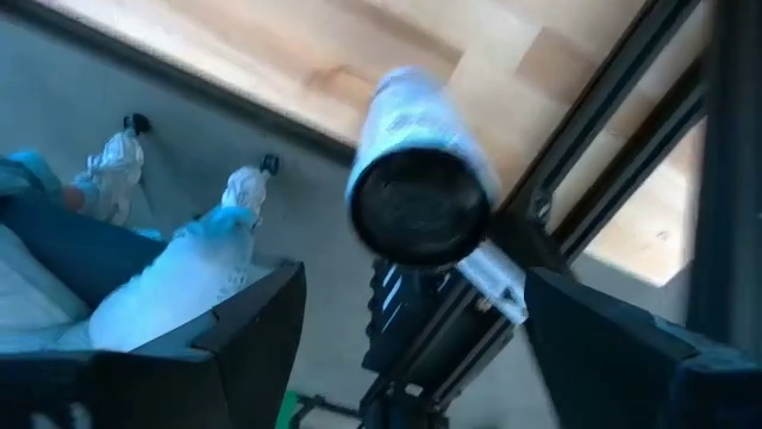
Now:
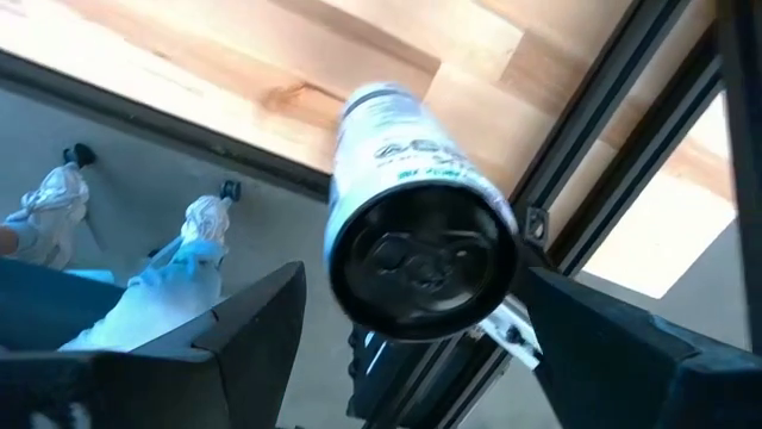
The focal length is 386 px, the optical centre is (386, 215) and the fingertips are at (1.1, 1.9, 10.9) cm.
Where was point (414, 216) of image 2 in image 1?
[412, 172]
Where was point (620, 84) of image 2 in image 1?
[626, 81]
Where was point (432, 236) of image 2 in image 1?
[426, 190]
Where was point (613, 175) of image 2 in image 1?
[621, 163]
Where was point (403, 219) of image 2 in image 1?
[406, 172]
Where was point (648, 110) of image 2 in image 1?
[656, 104]
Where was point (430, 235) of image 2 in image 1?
[424, 189]
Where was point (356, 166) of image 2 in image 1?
[375, 136]
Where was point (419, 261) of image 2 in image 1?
[417, 207]
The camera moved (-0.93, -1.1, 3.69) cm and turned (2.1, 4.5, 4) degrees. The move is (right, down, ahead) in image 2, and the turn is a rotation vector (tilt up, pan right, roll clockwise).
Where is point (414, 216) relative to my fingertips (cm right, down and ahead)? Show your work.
Match in image 1: (412, 172)
Lens distortion: small
Corrected for the turn = (412, 172) rotated by (-2.1, -4.5, -4) degrees = (379, 186)
Disparity in x = 379 - 414 = -35 px
Pixels from centre = 379 - 386 = -7 px
Depth = (focal length * move right - pixels from centre * move ahead) / disparity = (386 * (-0.93) - (-7) * 3.69) / (-35) = (-358.98 - (-25.83)) / (-35) = -333.15 / (-35) = 9.5 cm
Right of the camera = (x - centre x) * depth / focal length = (414 - 386) * 9.5 / 386 = 0.7 cm
Down from the camera = (y - centre y) * depth / focal length = (216 - 215) * 9.5 / 386 = 0.0 cm
Offset = (right, down, depth) - fingertips = (0.7, 0.0, 9.5) - (1.1, 1.9, 10.9) = (-0.4, -1.9, -1.4) cm
Would the fingertips close on that exact spot? no
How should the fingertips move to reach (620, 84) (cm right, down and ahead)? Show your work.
Match in image 1: (626, 81)
Lens distortion: small
Corrected for the turn = (626, 81) rotated by (-2.1, -4.5, -4) degrees = (575, 88)
Disparity in x = 575 - 620 = -45 px
Pixels from centre = 575 - 386 = 189 px
Depth = (focal length * move right - pixels from centre * move ahead) / disparity = (386 * (-0.93) - 189 * 3.69) / (-45) = (-358.98 - 697.41) / (-45) = -1056.39 / (-45) = 23.5 cm
Right of the camera: about 14.4 cm
Down from the camera: about -8.1 cm
Offset = (right, down, depth) - fingertips = (14.4, -8.1, 23.5) - (1.1, 1.9, 10.9) = (13.3, -10.0, 12.6) cm
Would the fingertips close on that exact spot? no
